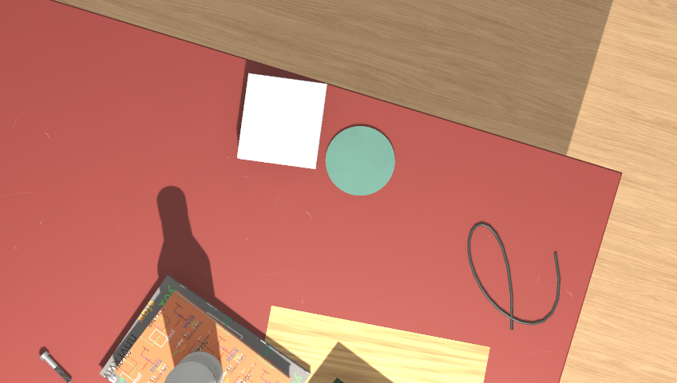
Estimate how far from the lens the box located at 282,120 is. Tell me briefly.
Roughly 1.78 m.
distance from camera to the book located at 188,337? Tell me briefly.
About 1.78 m from the camera.
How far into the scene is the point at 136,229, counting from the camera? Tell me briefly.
Depth: 1.82 m.
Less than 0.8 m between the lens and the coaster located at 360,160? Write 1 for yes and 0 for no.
0
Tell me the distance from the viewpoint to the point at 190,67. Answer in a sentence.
Its depth is about 1.83 m.
